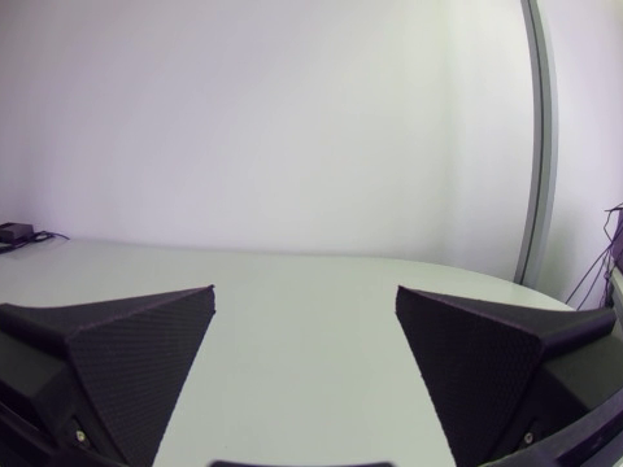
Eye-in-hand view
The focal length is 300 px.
What is the distance between the camera and point (374, 11)? Reply in plain English.
Roughly 62.7 centimetres.
Which one is more in the foreground, point (97, 105) or point (217, 400)? Reply in plain English.
Point (217, 400), I think.
What is the Euclidean distance between point (171, 26) and point (97, 105)? Reply in plain English.
About 34.5 centimetres, straight-line.
Compute the depth of point (221, 156) in camera coordinates. Reply in plain English.
Its depth is about 75.1 centimetres.
how far away is point (361, 56) from the camera in this shot
Reply in plain English.
The depth is 67.1 centimetres.
